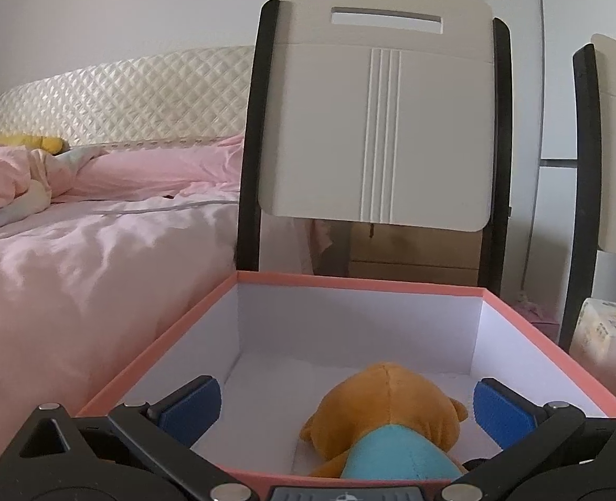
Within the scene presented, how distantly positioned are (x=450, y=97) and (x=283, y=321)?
354 mm

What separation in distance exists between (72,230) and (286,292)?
0.271m

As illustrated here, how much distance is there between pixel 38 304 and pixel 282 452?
0.749ft

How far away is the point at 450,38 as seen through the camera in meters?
0.448

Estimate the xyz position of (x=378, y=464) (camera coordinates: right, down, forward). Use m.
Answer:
(0.039, 0.124, 0.202)

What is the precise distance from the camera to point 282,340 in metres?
0.470

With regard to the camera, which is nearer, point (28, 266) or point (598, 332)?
point (28, 266)

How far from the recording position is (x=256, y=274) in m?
0.465

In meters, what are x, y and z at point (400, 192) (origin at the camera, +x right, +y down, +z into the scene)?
(0.113, -0.073, 0.476)

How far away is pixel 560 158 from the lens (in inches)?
43.54

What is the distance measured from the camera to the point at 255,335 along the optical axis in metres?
0.473

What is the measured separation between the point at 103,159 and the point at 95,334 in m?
0.930

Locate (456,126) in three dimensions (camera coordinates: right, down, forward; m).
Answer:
(0.184, -0.162, 0.458)

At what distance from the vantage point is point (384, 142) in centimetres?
47.3

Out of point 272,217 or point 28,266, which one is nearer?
point 28,266

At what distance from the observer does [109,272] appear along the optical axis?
0.925ft

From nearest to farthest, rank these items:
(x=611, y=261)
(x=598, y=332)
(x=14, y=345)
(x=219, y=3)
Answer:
(x=14, y=345) < (x=598, y=332) < (x=611, y=261) < (x=219, y=3)

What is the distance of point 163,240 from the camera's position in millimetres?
386

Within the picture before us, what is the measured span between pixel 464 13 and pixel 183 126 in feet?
3.424

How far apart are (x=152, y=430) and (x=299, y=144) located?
0.442 metres

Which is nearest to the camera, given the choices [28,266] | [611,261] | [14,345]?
[14,345]

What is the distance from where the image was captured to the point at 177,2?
1298 mm

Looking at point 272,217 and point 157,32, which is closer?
point 272,217
